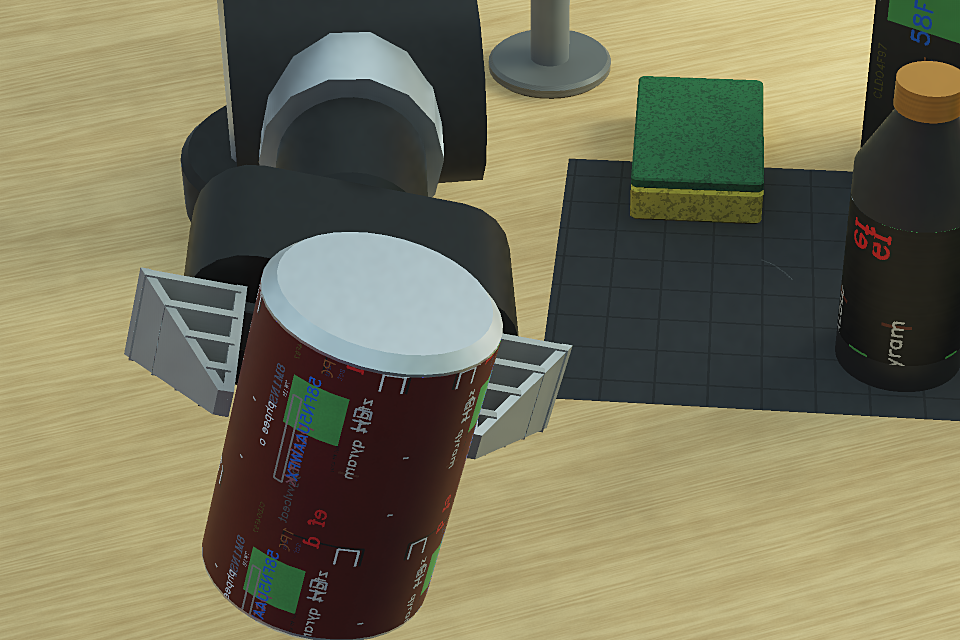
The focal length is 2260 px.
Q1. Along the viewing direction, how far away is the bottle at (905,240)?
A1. The depth is 0.978 m.

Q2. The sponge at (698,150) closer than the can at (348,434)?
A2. No

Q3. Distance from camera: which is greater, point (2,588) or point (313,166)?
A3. That's point (2,588).

